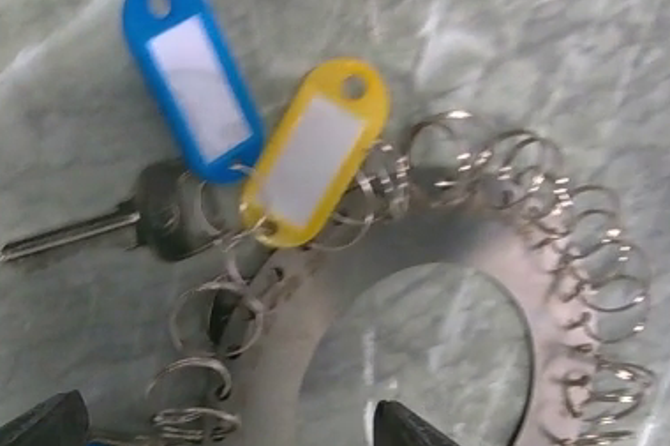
[request] Suppose someone at the camera is told the blue-tagged key seen at (175, 41) is leftward of the yellow tag seen at (335, 117). Were they told the truth?
(A) no
(B) yes
[reply] (B) yes
[request] If this photo were flipped top to bottom, which half would the blue-tagged key seen at (175, 41) appear in, right or left?
(A) left
(B) right
[reply] (A) left
